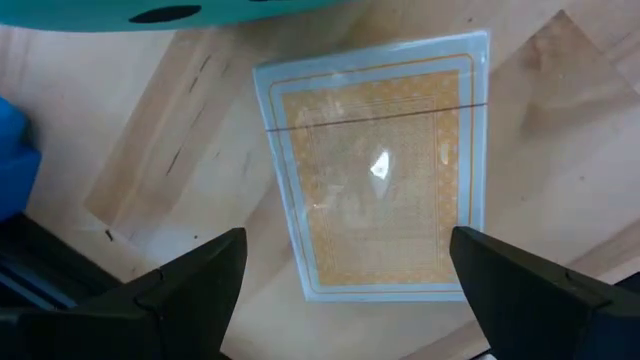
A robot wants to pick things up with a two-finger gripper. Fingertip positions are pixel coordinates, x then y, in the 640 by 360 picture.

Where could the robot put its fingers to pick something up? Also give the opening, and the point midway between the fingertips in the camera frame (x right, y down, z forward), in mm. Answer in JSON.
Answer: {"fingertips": [[263, 189], [513, 169]], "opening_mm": 90, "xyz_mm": [20, -1, 119]}

